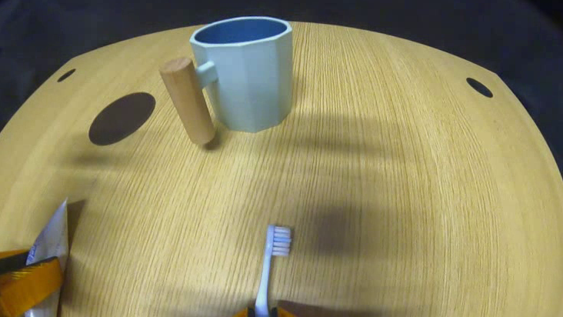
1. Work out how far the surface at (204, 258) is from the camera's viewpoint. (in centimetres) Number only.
15.9
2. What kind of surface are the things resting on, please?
A light wood-grain tabletop
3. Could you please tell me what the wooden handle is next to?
The wooden handle is next to the light blue mug, attached to its side.
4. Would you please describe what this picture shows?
A light blue mug with a wooden handle stands on a wood-grain tabletop, with a small pale toothbrush nearer the camera and part of an orange and silvery object at the left edge.
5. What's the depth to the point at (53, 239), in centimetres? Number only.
14.4
